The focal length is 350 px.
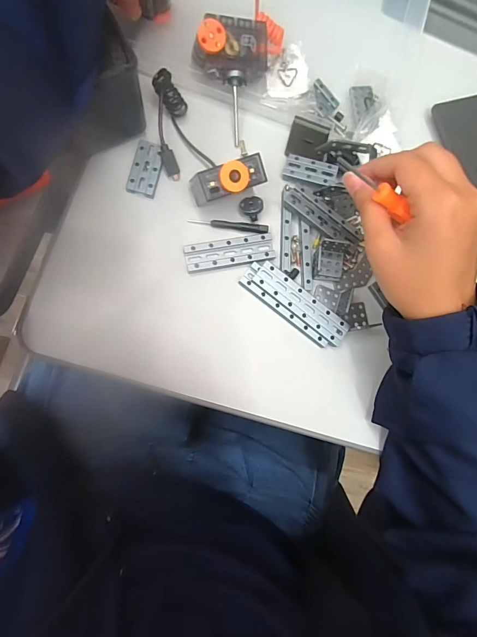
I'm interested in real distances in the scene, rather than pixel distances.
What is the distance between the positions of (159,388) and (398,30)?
1.425 feet

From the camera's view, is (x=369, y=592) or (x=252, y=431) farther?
(x=252, y=431)

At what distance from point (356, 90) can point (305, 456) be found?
42.1 cm

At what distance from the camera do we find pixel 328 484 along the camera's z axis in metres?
0.473

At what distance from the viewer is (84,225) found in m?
0.298

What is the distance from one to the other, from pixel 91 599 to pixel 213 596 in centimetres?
11.1

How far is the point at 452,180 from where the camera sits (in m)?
0.212

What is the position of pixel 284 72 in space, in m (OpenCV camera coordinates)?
(0.044, -0.235, 0.334)

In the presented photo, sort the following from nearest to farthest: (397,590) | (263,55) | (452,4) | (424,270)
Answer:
(424,270)
(397,590)
(263,55)
(452,4)

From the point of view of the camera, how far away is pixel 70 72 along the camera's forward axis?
0.201 meters

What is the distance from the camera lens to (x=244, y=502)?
16.63 inches

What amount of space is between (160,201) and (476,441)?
1.021 feet

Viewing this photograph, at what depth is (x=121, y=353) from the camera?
28.4 cm

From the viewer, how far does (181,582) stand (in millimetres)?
238

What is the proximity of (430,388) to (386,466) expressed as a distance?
3.99 inches

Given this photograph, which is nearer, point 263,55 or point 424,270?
point 424,270

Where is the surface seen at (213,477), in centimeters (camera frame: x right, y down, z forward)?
(-3.0, 18.8, 41.5)

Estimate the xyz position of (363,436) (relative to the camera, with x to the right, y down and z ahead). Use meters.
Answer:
(0.111, 0.105, 0.311)

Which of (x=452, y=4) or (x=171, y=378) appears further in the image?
(x=452, y=4)

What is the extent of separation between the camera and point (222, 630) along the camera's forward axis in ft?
0.720

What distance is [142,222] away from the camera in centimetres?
30.8

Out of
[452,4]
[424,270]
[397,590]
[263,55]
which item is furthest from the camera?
[452,4]

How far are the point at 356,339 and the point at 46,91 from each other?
28.8cm
